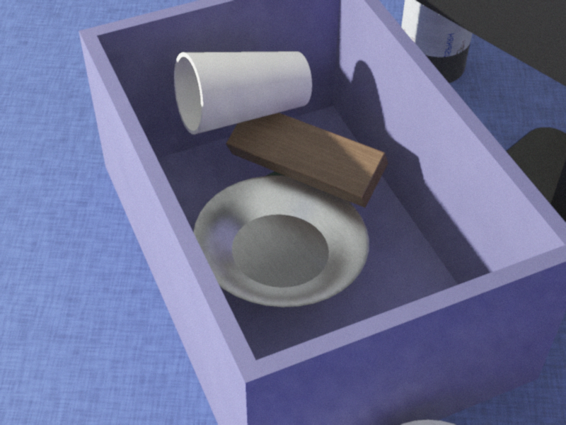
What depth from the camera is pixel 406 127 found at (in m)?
0.832

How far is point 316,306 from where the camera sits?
2.678ft

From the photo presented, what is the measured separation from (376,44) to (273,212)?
0.178m

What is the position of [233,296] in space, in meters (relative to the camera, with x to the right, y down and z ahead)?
(-0.044, 0.075, 0.823)

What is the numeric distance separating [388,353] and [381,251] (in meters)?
0.239

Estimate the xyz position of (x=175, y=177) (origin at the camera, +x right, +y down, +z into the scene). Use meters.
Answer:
(-0.107, -0.035, 0.917)

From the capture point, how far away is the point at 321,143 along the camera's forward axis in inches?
32.54

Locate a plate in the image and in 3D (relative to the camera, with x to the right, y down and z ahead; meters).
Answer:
(281, 241), at (-0.001, 0.026, 0.814)

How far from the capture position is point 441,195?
0.809 meters

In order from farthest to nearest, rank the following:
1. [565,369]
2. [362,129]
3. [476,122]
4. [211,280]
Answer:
1. [362,129]
2. [565,369]
3. [476,122]
4. [211,280]

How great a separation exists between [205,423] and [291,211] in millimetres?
207

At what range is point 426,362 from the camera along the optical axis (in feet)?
2.169

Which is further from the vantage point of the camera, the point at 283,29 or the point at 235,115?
the point at 283,29

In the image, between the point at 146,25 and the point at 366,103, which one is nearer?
the point at 146,25

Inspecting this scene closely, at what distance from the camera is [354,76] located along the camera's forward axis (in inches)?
35.75

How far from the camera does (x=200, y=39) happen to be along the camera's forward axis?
84.8 cm

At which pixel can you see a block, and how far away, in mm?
(310,156), 824 mm

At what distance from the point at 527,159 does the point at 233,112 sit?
1.040ft

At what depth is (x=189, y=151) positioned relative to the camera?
940 millimetres
